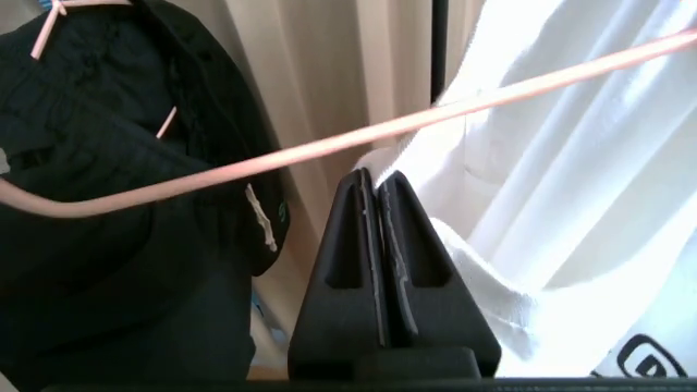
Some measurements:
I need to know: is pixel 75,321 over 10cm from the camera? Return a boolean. True
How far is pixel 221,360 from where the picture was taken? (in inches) 16.2in
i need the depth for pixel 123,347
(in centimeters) 29.3cm
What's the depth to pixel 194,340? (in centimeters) 36.6cm
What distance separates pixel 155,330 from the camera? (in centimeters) 31.8cm
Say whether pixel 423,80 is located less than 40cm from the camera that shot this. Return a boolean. False
